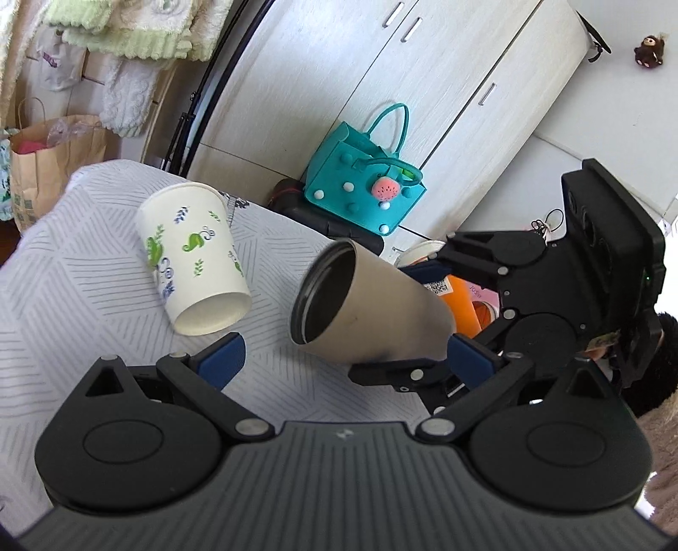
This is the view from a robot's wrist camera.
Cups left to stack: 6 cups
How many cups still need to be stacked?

6 cups

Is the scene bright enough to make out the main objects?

Yes, the scene is well lit and the main objects are easy to make out.

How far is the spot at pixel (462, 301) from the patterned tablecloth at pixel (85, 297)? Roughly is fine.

13 inches

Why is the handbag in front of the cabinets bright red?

It isn't red; it's teal.

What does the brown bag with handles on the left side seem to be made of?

It seems to be made of paper.

